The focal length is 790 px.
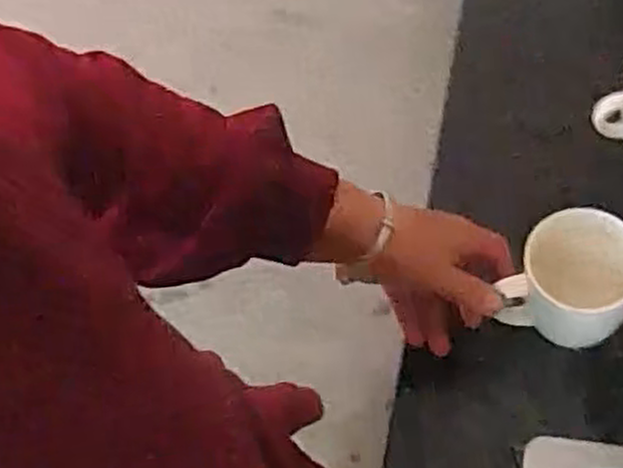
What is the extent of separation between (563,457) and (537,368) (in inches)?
2.60

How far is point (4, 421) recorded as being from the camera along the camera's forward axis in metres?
0.21

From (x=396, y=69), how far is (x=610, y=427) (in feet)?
4.17

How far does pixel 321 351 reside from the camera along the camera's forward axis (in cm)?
140.8

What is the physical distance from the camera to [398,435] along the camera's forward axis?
1.809 ft

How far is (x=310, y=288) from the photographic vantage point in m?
1.44

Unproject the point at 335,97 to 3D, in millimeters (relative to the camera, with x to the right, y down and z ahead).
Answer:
(57, -288, 1703)

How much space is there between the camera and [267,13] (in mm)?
1868

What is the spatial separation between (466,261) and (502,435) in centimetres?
12.9

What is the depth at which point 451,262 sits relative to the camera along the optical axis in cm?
49.8

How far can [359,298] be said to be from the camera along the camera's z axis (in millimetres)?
1421

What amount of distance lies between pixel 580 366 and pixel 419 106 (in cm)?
113.8

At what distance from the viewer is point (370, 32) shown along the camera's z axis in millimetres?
1795

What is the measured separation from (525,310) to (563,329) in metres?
0.03

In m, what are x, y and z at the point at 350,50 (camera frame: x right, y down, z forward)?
(0.093, -0.408, 1.787)

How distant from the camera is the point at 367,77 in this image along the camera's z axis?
1716 mm

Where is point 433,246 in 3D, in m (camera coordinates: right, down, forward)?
(0.078, 0.008, 0.492)

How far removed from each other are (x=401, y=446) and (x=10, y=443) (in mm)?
372
